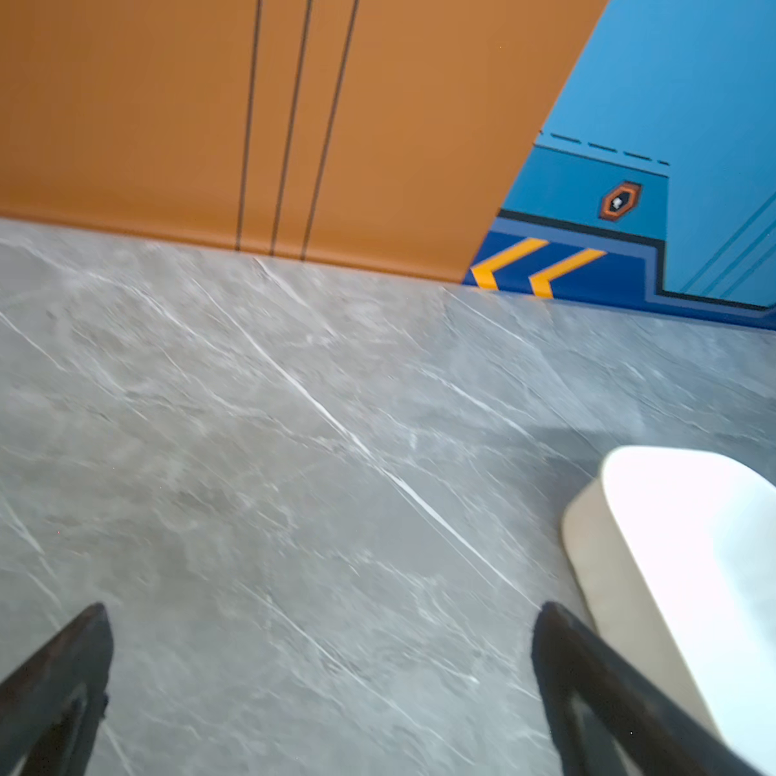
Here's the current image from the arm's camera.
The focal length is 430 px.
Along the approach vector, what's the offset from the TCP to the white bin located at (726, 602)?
6.1 inches from the fingertips.
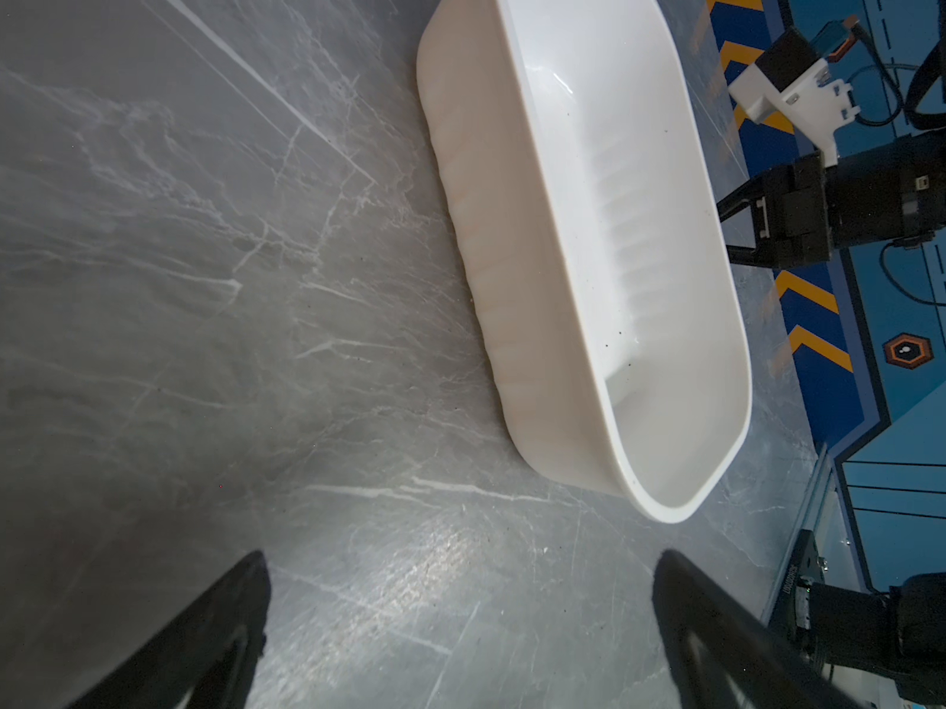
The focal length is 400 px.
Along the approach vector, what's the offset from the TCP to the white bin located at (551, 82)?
9.1 inches from the fingertips.
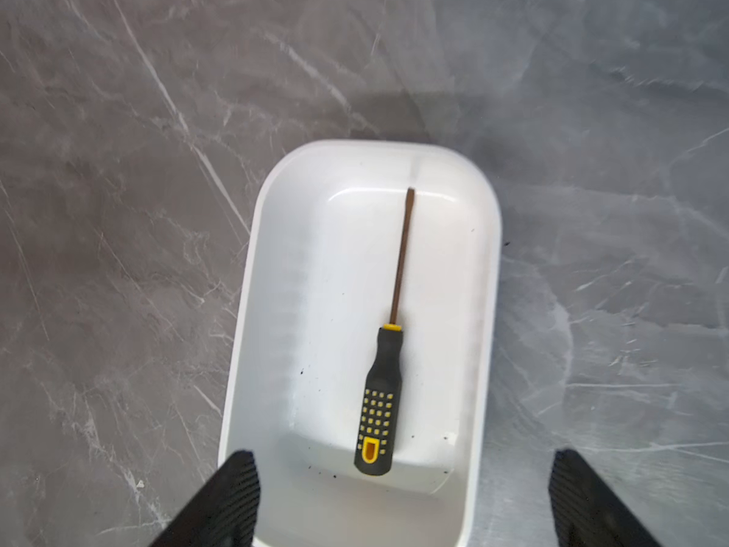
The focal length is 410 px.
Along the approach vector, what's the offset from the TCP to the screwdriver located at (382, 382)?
6.1 inches from the fingertips.
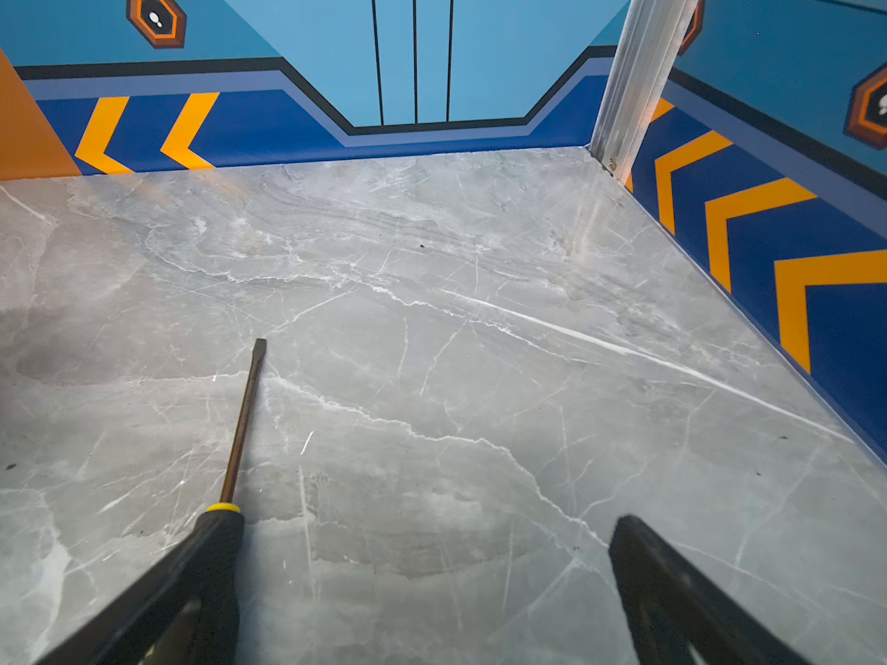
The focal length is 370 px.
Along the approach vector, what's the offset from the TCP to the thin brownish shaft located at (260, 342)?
5.3 inches from the fingertips.
